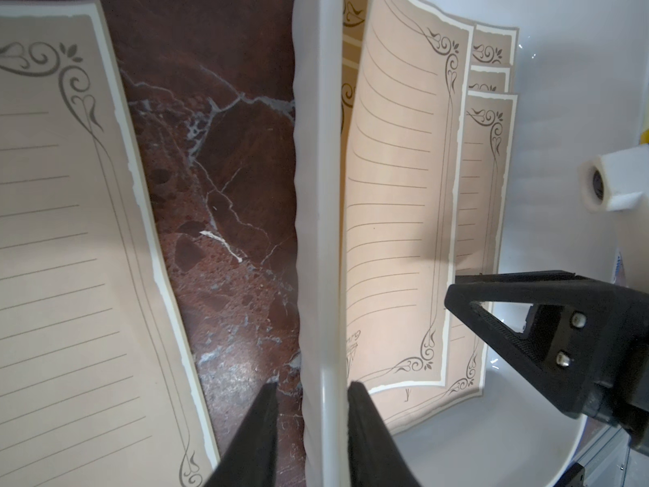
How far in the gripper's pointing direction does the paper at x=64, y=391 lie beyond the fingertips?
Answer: about 2.4 cm
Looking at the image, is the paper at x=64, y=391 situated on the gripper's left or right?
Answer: left
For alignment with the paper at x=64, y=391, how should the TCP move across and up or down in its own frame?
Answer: left: 11.9 cm and down: 3.0 cm
